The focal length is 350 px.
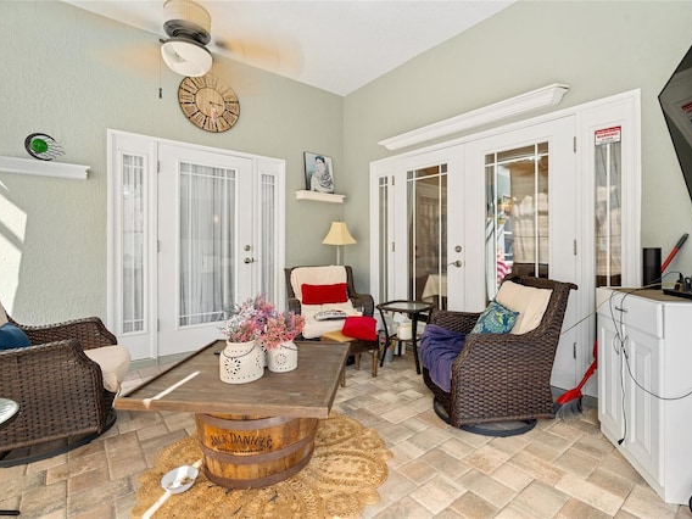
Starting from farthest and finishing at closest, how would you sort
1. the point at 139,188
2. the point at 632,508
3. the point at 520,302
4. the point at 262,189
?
the point at 262,189, the point at 139,188, the point at 520,302, the point at 632,508

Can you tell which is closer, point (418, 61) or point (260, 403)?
point (260, 403)

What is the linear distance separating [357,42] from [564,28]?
188 centimetres

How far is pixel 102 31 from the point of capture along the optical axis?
3.26m

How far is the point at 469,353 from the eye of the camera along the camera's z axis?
6.96 ft

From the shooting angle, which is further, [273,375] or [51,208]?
[51,208]

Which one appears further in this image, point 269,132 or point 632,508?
point 269,132

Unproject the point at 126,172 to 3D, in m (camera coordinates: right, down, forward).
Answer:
(-2.07, -0.82, 3.42)

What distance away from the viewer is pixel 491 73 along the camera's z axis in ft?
10.3

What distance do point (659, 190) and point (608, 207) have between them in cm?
31

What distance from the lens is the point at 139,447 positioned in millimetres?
2073

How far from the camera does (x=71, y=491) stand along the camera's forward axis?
171 centimetres

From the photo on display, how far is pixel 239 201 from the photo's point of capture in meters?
4.07

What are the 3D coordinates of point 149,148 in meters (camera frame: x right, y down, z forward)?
(-1.90, -1.08, 3.50)

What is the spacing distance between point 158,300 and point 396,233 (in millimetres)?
2613

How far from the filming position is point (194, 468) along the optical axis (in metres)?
1.83

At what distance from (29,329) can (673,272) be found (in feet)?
13.6

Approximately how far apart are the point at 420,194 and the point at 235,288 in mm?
2327

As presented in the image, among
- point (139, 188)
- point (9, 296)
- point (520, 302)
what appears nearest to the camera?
point (520, 302)

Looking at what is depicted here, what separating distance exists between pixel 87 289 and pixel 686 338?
4.15 meters

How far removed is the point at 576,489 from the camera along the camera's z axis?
163 centimetres

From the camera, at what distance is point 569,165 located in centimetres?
266

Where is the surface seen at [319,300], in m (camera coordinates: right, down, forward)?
(-0.28, 0.45, 3.88)
